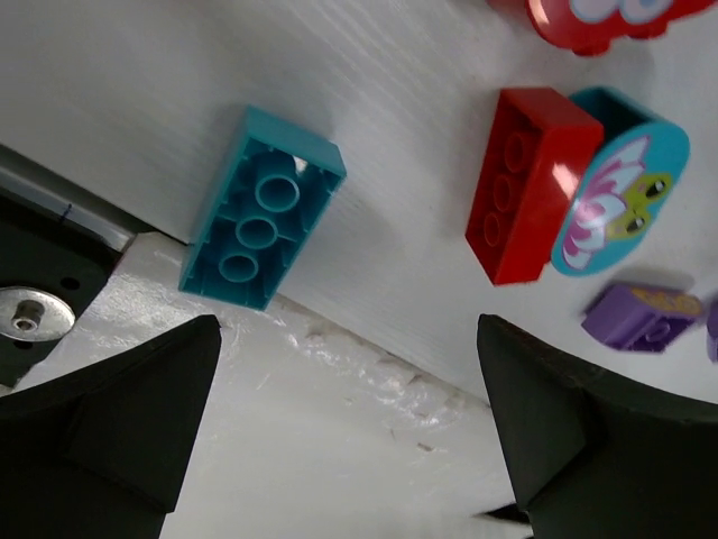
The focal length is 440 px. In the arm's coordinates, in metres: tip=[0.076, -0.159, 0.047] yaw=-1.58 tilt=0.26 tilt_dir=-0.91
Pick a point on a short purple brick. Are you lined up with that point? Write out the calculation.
Short purple brick: at (634, 317)
Where the gripper would land: (327, 250)
Gap right in the picture ≈ 0.153 m
Gap up in the picture ≈ -0.055 m
Picture right, in the arm's axes = (cos(yaw), sin(yaw)) = (cos(-1.58), sin(-1.58)) = (-0.009, -1.000)
Picture up, in the arm's axes = (-sin(yaw), cos(yaw)) = (1.000, -0.009)
Move = gap right × picture right + gap up × picture up = 0.153 × (-0.009, -1.000) + (-0.055) × (1.000, -0.009) = (-0.056, -0.153) m
Target = tip + move = (0.076, -0.159) + (-0.056, -0.153) = (0.020, -0.312) m
Distance to move = √((-0.056)² + (-0.153)²) = 0.163 m
Lined up (within 0.02 m)? 0.163 ≥ 0.02, so no
